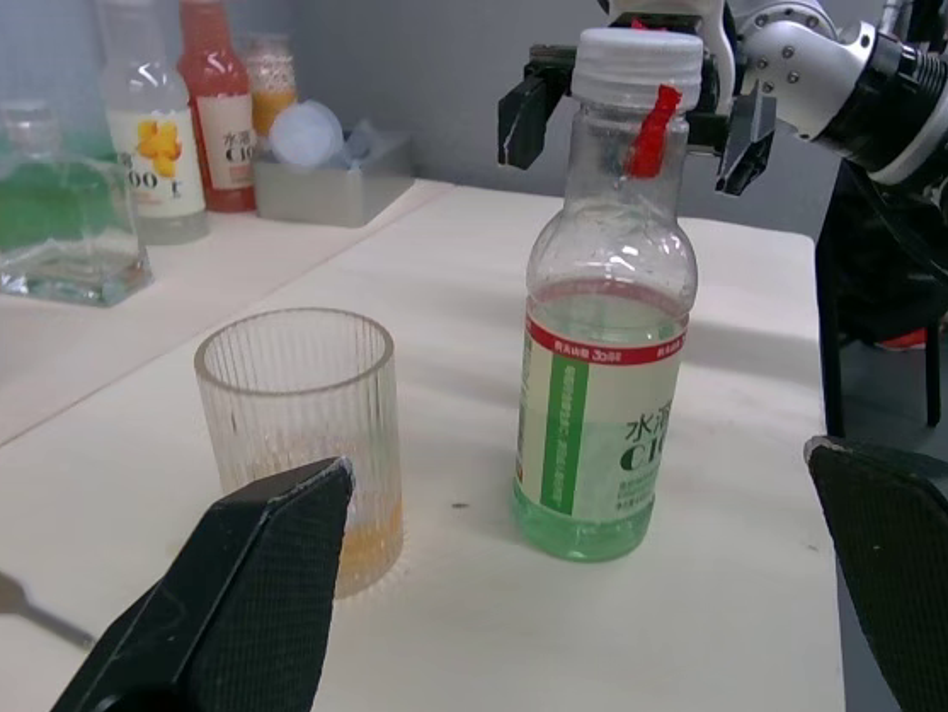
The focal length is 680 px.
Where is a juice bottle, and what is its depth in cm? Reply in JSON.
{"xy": [611, 271], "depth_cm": 22.6}
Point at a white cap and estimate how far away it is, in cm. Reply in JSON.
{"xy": [623, 63], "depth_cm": 19.9}
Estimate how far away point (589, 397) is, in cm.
24.3
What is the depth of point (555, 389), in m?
0.25
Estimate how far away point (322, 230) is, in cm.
61.4
